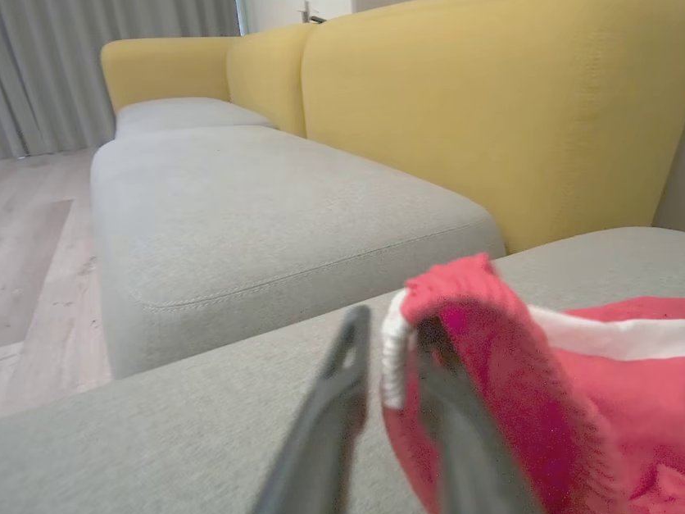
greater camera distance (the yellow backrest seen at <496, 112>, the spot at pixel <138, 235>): the yellow backrest seen at <496, 112>
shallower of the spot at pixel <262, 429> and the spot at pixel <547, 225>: the spot at pixel <262, 429>
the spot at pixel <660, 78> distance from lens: 55.2 cm
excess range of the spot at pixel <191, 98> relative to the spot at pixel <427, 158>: 150.0 cm
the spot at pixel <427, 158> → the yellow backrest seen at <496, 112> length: 21.5 cm
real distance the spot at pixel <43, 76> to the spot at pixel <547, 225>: 341.2 cm
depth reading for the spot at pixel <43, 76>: 288.1 cm
